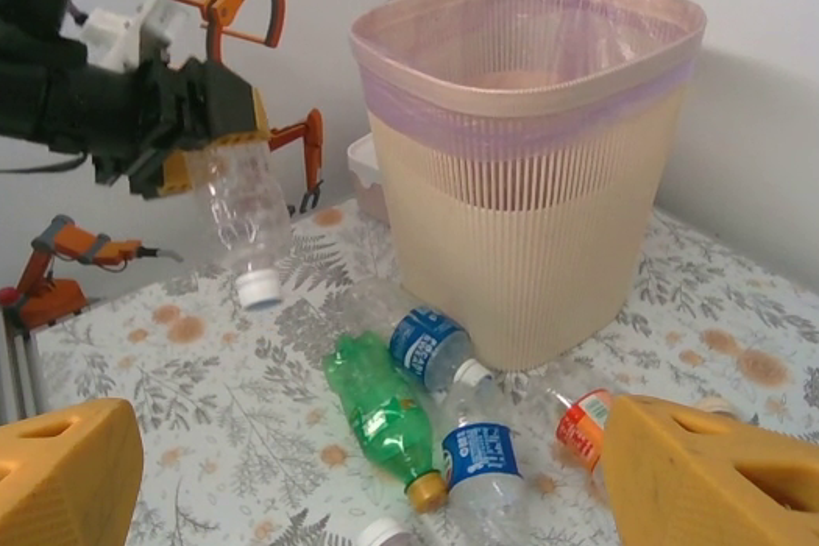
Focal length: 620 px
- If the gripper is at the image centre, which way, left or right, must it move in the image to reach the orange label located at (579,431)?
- right
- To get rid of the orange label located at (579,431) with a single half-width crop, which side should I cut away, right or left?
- right
